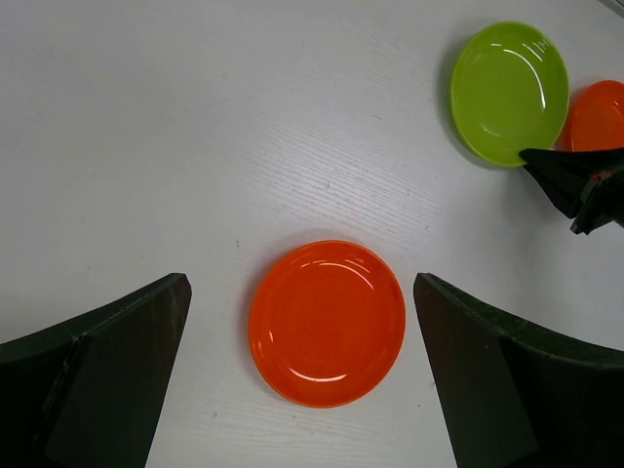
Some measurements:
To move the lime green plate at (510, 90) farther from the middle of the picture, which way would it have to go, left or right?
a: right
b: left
a: right
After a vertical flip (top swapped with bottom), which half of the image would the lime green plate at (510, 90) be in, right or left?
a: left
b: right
b: right
